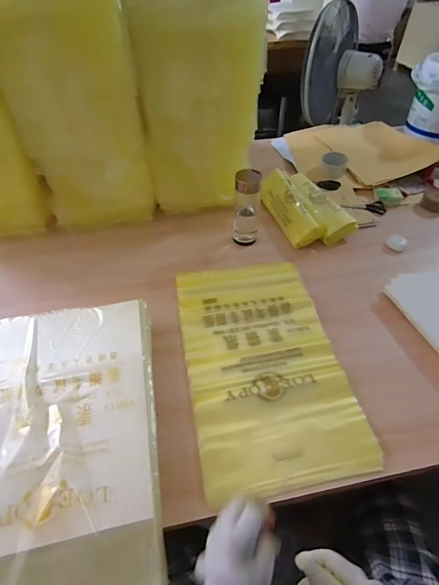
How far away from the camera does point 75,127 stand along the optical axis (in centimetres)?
75.1

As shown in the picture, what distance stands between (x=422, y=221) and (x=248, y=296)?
572 mm

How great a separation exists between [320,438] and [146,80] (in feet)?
2.664

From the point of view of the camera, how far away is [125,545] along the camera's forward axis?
406 millimetres

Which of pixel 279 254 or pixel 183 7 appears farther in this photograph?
pixel 279 254

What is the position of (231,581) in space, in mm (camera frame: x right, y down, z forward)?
(13, 300, 340)

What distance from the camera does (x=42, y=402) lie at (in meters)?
0.518

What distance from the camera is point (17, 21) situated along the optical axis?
57.8 centimetres

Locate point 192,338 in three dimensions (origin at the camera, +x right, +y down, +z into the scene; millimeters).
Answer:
(-55, 95, 681)

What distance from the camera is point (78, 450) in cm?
47.1

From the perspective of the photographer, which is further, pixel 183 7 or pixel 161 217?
pixel 161 217

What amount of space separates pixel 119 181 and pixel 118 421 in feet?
2.057

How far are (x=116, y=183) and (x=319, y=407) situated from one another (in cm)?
73.1

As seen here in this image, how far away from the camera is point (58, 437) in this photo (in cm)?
48.0

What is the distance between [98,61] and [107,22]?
7.0cm

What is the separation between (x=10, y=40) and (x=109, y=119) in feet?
0.688

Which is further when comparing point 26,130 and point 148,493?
point 26,130

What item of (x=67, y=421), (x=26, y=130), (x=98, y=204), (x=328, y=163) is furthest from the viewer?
(x=328, y=163)

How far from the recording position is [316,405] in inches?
22.75

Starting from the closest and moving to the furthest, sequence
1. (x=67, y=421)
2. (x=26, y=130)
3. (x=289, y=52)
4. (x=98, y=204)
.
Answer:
(x=67, y=421)
(x=26, y=130)
(x=98, y=204)
(x=289, y=52)

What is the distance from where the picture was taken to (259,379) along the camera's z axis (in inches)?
24.28

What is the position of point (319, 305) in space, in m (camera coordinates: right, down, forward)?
(0.236, 0.032, 0.775)

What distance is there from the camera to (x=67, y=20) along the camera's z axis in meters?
0.587
